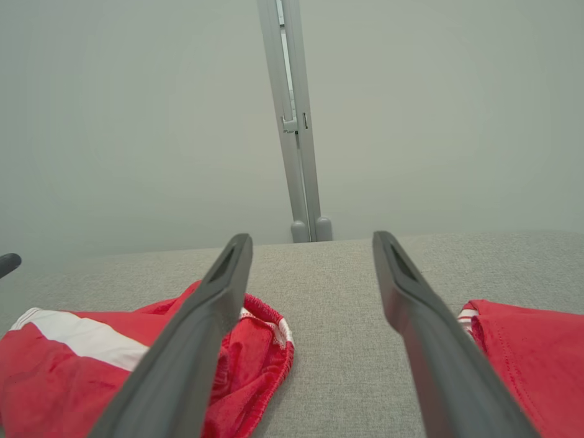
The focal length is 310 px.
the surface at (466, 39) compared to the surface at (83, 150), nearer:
surface at (466, 39)
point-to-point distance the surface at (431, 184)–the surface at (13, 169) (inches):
38.2
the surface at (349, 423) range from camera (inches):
8.4
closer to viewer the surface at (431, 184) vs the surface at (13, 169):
surface at (431, 184)
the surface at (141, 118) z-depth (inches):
25.7
